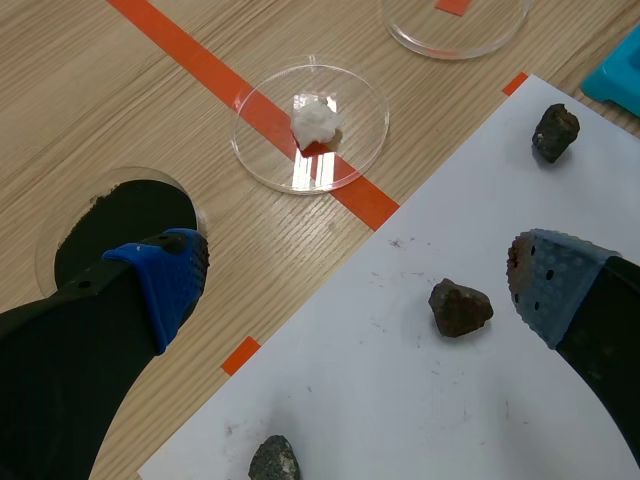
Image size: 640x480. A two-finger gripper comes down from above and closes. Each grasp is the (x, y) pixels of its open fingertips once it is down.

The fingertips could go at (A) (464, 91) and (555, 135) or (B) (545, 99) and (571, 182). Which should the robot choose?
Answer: B

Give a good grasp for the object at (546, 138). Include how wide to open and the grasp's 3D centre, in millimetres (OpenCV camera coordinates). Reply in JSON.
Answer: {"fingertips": [[512, 120], [585, 161]], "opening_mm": 42, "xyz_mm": [119, -57, 208]}

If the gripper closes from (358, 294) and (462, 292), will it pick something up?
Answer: No

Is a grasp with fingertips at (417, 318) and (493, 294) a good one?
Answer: Yes

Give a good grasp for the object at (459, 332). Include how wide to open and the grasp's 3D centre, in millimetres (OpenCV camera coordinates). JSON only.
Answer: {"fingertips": [[420, 268], [495, 350]], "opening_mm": 49, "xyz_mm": [61, 28, 181]}

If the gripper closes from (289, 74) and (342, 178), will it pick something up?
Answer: Yes

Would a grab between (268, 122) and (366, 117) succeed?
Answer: Yes

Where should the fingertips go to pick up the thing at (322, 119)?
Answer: [[276, 129], [357, 121]]

